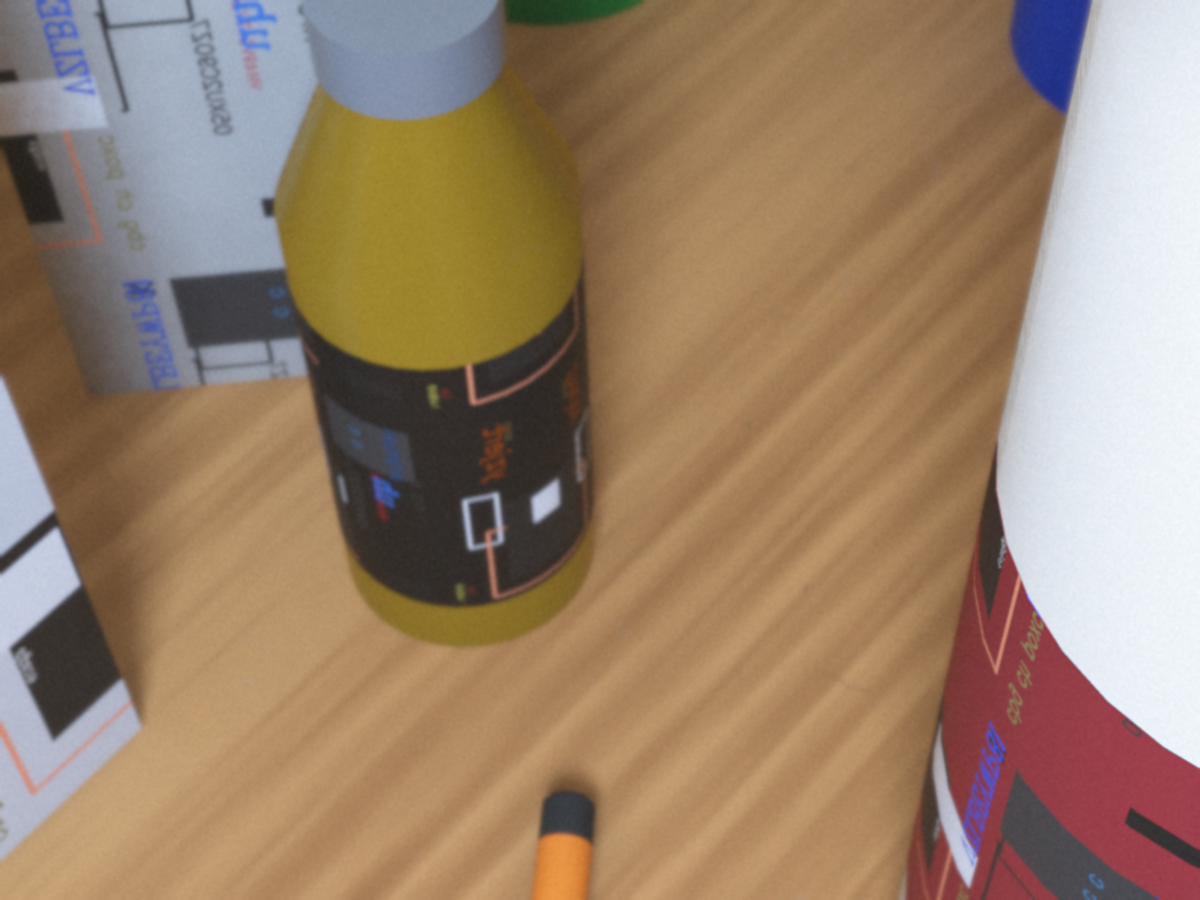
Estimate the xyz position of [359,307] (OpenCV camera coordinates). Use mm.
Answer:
(-38, -23, 341)

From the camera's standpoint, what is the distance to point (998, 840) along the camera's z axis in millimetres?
281

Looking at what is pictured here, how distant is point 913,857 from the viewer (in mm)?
335

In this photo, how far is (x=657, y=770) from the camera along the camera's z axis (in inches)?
15.94

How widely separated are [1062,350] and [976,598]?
60 mm

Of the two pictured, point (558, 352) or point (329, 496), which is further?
point (329, 496)

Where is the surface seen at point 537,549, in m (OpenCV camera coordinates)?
(-0.012, 0.019, 0.402)

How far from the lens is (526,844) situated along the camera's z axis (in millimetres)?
396

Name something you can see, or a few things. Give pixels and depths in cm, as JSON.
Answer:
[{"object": "bottle", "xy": [442, 319], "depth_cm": 34.1}]

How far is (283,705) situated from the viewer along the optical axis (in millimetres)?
415

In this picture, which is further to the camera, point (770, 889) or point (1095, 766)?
point (770, 889)

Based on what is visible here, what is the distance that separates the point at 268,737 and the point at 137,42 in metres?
0.13

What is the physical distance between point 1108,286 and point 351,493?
0.705ft

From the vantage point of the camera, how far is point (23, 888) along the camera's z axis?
39.3 centimetres

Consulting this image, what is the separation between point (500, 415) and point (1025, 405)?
145 millimetres

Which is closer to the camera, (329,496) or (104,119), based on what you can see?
(104,119)

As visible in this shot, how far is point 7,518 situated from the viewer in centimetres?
34.3

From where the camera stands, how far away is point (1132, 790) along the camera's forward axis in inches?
9.56
